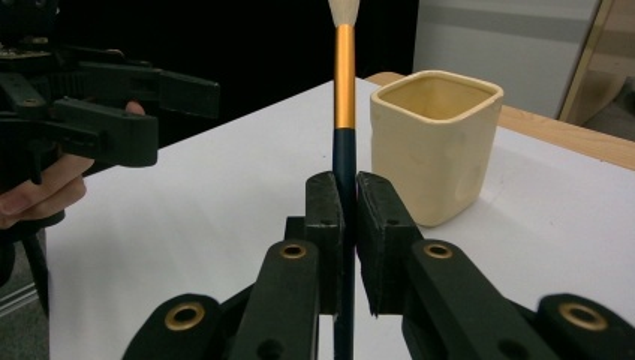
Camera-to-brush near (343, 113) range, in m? 0.089 meters
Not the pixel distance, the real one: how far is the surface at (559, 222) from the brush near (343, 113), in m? 0.279 meters
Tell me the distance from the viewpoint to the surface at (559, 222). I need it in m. 0.275 meters
